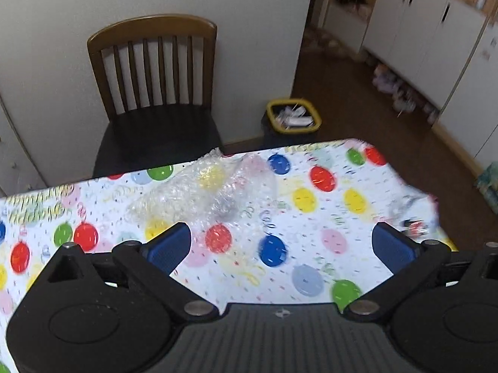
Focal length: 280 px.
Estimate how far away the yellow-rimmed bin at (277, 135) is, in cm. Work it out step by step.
True span ~ 27.2 cm
Edges: (261, 124), (321, 118)
Apparent span = sqrt((321 - 261)**2 + (124 - 118)**2) = 60 px
Distance from the camera = focal length * true span / apparent span = 280 * 27.2 / 60 = 126.9 cm
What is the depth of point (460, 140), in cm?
166.9
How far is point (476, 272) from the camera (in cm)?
6.2
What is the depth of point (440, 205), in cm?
140.3
